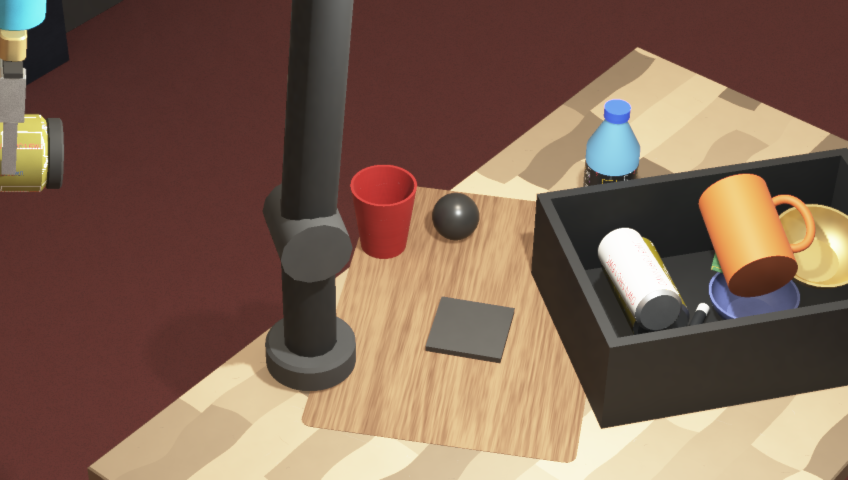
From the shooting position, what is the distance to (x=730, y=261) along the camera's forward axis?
204.0cm

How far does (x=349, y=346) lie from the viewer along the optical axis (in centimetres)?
206.7

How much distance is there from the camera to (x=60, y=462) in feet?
9.27

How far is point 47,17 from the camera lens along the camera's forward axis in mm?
3517

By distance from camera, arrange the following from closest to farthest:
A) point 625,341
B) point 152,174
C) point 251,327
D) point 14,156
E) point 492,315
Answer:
point 14,156
point 625,341
point 492,315
point 251,327
point 152,174

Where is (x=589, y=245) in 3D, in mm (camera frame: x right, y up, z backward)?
(192, -6, -2196)

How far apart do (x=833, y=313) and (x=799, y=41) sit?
1.80 meters

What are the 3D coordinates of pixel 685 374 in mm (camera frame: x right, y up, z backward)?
(278, -143, -2005)

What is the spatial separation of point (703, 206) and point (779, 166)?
14.8 centimetres

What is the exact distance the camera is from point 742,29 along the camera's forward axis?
3740 mm

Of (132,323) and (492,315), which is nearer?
(492,315)

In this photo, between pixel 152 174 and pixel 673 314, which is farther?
pixel 152 174

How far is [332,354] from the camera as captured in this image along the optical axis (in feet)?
6.75

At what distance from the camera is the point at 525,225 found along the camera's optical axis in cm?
228.5

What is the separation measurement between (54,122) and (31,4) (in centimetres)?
15.3

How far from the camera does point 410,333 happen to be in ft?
7.01

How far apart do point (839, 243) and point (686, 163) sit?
0.30 m
